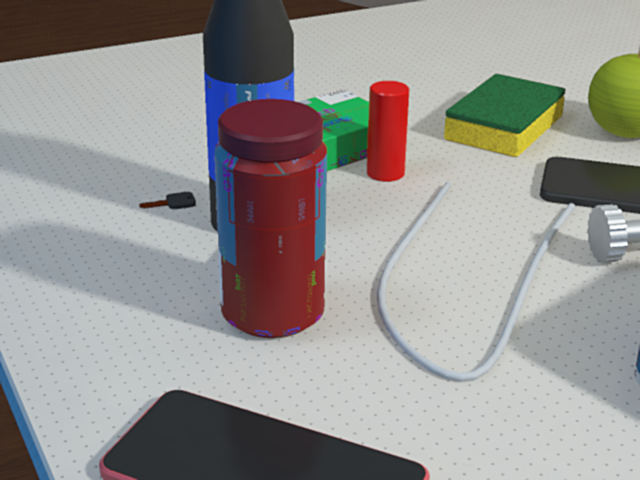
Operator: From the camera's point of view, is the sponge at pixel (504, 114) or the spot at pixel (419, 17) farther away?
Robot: spot at pixel (419, 17)
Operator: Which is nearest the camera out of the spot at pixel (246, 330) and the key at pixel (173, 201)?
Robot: spot at pixel (246, 330)
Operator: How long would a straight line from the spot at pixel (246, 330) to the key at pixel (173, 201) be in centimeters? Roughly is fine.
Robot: 18
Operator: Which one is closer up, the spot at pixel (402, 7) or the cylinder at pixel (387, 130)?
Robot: cylinder at pixel (387, 130)
